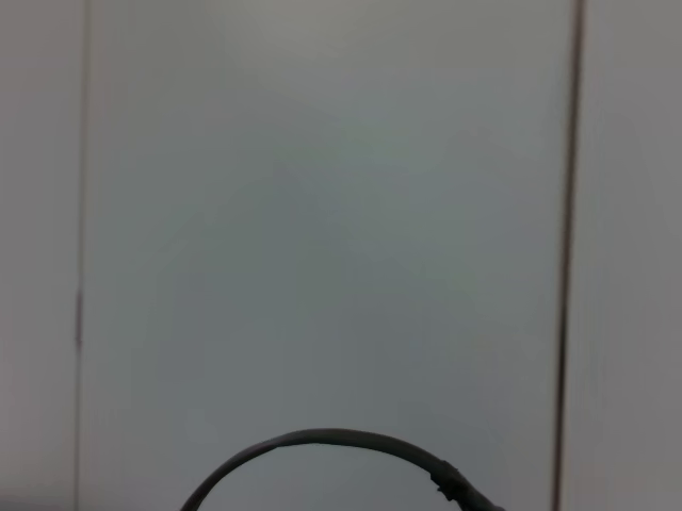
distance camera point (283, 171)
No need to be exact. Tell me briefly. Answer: Looks like 0.45 metres.
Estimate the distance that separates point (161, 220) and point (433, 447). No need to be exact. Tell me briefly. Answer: Around 0.27 metres.
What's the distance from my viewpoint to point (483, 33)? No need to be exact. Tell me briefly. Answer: Roughly 0.38 metres.
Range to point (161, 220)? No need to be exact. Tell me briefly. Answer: 0.50 metres or so.
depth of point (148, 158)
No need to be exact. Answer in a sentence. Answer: The depth is 0.51 metres.
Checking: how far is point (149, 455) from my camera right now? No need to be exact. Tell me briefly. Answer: Approximately 0.51 metres.
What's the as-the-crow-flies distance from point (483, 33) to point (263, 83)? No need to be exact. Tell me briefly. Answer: Roughly 0.16 metres.
